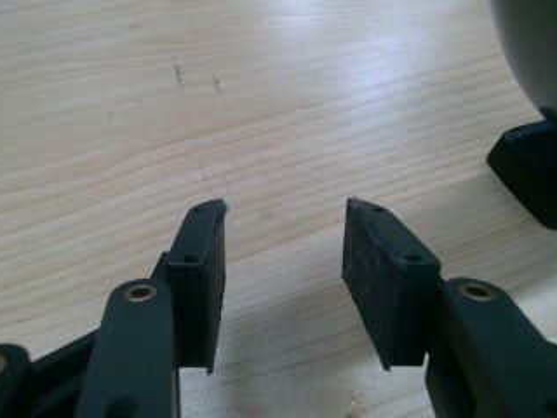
- What distance separates the spot at pixel <79, 220> from the camera, in centimetres?
- 16.3 cm
- What distance separates the spot at pixel <354, 110> from the camera, in centimetres?
- 20.6 cm
- What distance separates the spot at pixel <308, 105> from the camera, in centimetres?
- 20.9 cm
